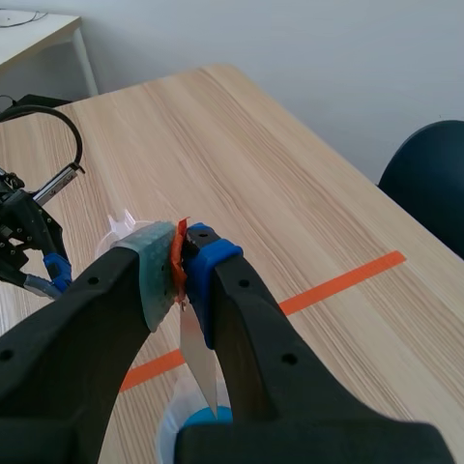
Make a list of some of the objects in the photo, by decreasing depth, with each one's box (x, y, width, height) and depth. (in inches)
- clear plastic cup: [95, 209, 57, 50]; 18.5 in
- clear plastic cup: [156, 374, 75, 90]; 15.8 in

